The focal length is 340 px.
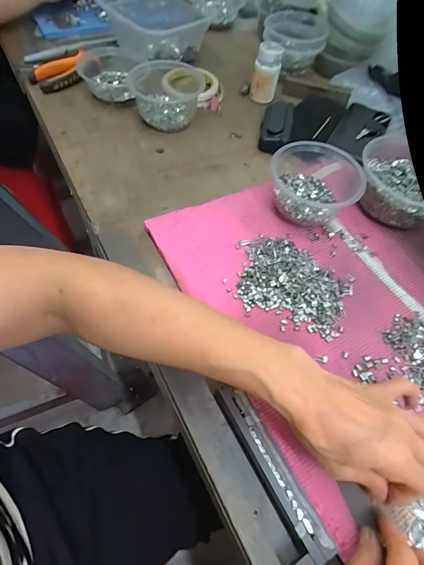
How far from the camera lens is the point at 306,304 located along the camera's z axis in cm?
38.6

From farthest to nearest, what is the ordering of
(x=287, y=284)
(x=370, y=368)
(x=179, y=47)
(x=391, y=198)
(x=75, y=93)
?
(x=179, y=47) > (x=75, y=93) > (x=391, y=198) > (x=287, y=284) > (x=370, y=368)

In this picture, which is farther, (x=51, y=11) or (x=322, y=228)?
(x=51, y=11)

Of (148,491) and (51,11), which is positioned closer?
(148,491)

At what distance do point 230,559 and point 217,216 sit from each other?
87.5 centimetres

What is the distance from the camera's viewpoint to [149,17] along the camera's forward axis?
0.738 m

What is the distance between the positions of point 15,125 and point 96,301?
2.493ft

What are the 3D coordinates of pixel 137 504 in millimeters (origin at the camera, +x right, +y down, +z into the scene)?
(-109, 324, 503)

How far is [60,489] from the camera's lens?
1.510 ft

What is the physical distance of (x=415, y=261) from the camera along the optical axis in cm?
44.3

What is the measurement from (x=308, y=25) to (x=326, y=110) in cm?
27.4

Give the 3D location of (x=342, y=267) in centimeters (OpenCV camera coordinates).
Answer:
(16.1, -1.9, 42.4)

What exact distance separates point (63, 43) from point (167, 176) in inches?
13.88

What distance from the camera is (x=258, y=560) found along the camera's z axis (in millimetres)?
276

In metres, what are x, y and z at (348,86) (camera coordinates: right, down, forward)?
(0.252, -0.361, 0.636)

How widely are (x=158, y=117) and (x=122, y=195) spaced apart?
0.167 m

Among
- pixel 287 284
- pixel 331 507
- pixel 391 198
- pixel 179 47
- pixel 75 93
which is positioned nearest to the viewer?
pixel 331 507

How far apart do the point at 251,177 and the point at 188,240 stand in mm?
172

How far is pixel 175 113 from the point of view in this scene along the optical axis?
548mm

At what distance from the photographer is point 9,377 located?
40.02 inches

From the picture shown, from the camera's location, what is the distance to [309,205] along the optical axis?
442mm

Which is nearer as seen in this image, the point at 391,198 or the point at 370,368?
the point at 370,368

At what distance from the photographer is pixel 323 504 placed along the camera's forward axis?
0.953ft
